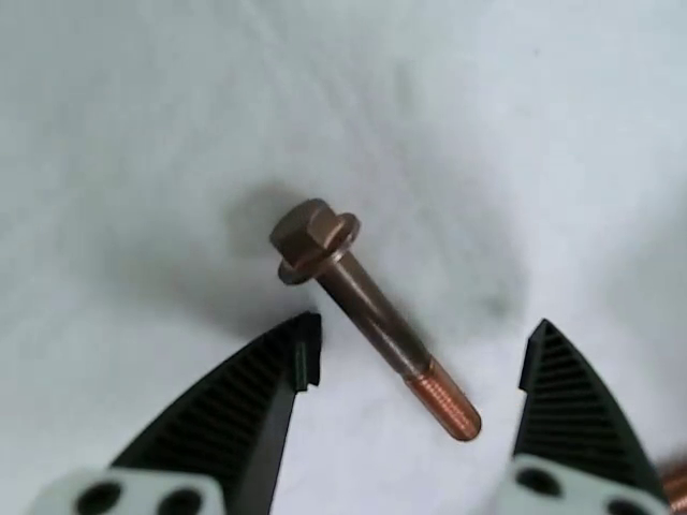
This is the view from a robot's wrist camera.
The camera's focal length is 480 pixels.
Camera distance of the copper-coloured hex-head bolt at pixel (365, 306) (meters)?
~0.119 metres.
Say the depth of point (440, 483). (in meters)
~0.144 metres.
I'd like the distance from the camera to point (39, 415). (in meters)
~0.115 metres.
Point (326, 252) from point (440, 483), distance (meters)?
~0.083 metres.
Depth estimate for point (326, 252), please. (in meters)
~0.107 metres.
Depth reading at point (29, 270) (meters)?
~0.107 metres.
camera to point (550, 61) distance pls
(in meters)
~0.119 metres.
Range to point (271, 26) (meters)?
~0.107 metres.
